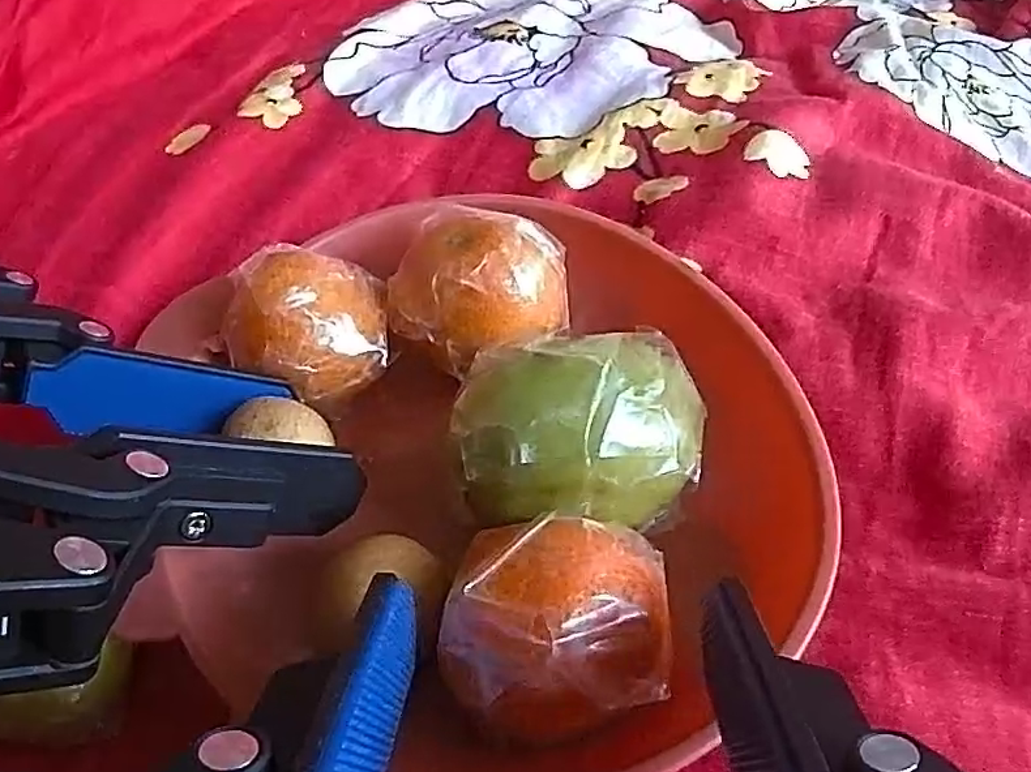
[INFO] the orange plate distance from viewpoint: 16 centimetres
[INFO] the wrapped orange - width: 4 centimetres
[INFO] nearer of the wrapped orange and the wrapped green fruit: The wrapped orange
